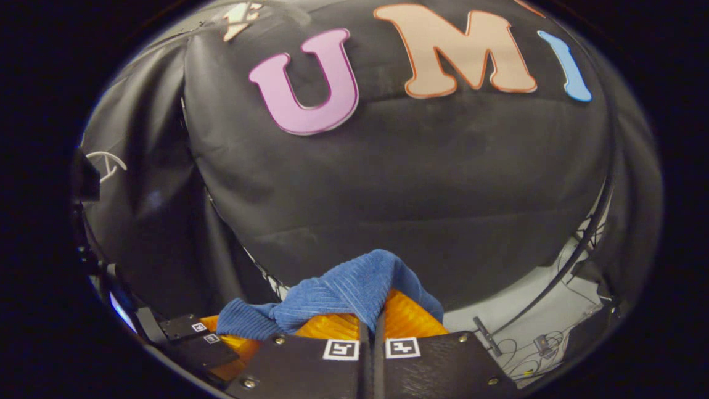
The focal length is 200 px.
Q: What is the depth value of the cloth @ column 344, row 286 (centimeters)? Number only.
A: 10.6
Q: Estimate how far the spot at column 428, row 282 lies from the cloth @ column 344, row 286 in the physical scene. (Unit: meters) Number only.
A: 0.643
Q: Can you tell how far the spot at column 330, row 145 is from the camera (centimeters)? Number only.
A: 45.0
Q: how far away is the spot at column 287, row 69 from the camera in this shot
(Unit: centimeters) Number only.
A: 36.7
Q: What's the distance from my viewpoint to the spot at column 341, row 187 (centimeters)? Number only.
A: 49.3
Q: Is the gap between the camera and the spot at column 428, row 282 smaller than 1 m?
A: yep
